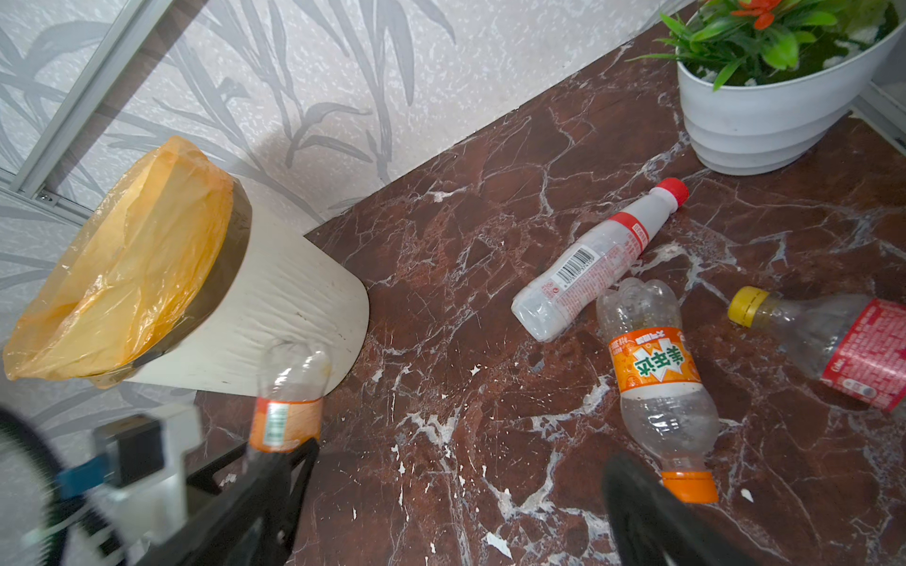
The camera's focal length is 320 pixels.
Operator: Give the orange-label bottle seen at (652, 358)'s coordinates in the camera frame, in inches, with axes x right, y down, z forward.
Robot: 6.4, 2.1, 9.7
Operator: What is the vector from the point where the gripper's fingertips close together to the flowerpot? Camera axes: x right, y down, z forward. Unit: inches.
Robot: 9.9, -6.7, 6.4
